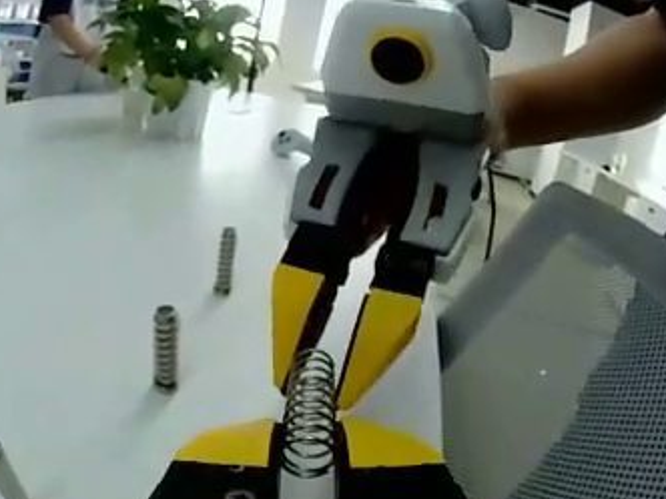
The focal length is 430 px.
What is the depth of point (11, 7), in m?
3.418
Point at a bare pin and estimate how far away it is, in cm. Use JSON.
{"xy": [1, 479], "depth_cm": 11.1}
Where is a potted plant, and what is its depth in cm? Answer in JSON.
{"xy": [175, 51], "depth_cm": 75.4}
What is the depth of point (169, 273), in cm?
36.3
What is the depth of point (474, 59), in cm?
16.1
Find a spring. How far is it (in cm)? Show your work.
Position in the image: (309, 415)
Endpoints: (283, 413), (336, 413)
Apparent size = 336 − 283 = 53 px
True size ≈ 1.5 cm
Depth = focal length × true size / apparent size = 430 × 1.5 / 53 = 12.2 cm
